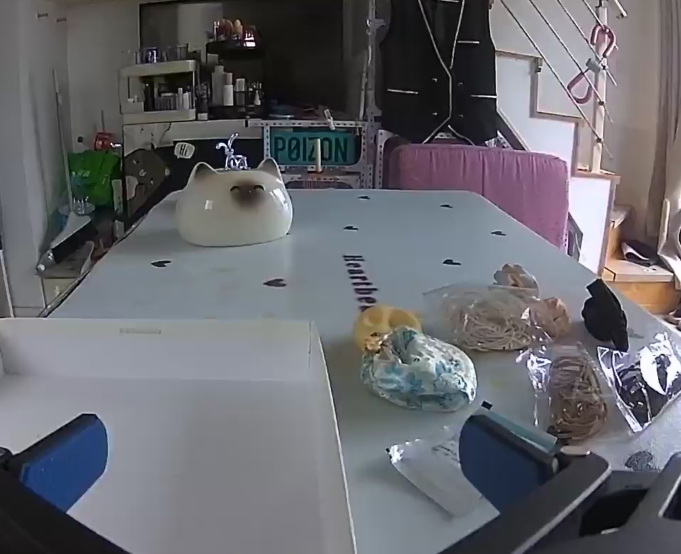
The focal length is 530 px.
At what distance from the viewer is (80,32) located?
7.193 ft

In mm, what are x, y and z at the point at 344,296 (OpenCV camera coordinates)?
(4, 22, 598)

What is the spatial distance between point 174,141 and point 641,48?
2538 millimetres

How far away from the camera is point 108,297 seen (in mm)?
570

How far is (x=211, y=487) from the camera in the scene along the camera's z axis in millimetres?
288

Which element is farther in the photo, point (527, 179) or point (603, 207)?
point (603, 207)

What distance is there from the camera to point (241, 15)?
2.24 meters

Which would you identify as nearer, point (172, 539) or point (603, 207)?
point (172, 539)

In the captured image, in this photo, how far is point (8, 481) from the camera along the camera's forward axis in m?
0.07

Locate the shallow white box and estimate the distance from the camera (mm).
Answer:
(156, 339), 396 mm

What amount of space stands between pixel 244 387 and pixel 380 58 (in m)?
1.82

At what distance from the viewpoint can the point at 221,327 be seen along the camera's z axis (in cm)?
39.8

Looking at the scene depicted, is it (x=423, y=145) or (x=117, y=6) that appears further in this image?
(x=117, y=6)

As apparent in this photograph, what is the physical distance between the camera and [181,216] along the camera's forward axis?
0.77 metres

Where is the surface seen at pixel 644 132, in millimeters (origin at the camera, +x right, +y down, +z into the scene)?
(1759, -826, 2622)

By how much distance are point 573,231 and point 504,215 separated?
146.9cm

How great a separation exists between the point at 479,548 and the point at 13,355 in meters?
0.43

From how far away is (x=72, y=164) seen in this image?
2234mm
